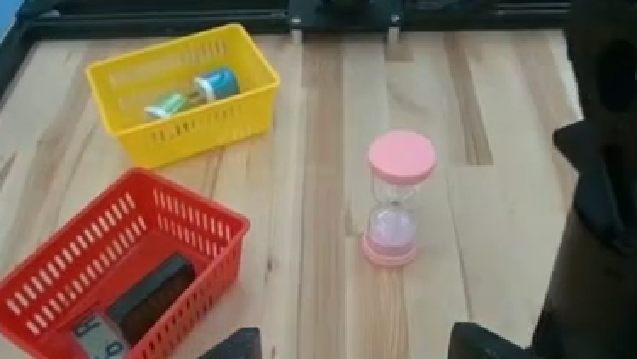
Since the pink hourglass won't move, the red basket at column 146, row 222 must go to the right in the image to meet it.
Looking at the image, the pink hourglass is positioned relative to the red basket at column 146, row 222 in this vertical direction: up.
